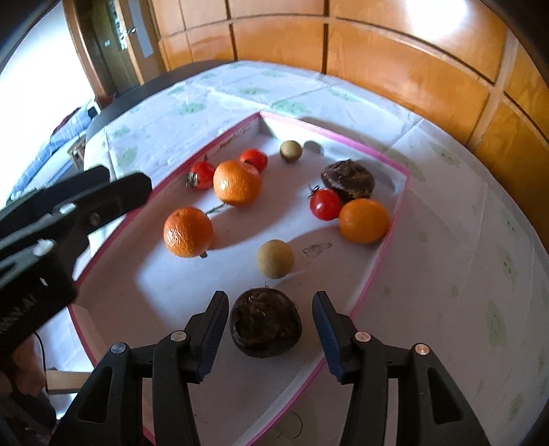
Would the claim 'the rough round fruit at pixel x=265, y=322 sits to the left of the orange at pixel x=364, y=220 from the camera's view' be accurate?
Yes

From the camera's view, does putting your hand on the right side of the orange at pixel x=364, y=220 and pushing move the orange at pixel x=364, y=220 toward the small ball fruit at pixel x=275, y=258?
Yes

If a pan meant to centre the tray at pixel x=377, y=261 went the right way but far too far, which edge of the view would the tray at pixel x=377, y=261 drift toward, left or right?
Left

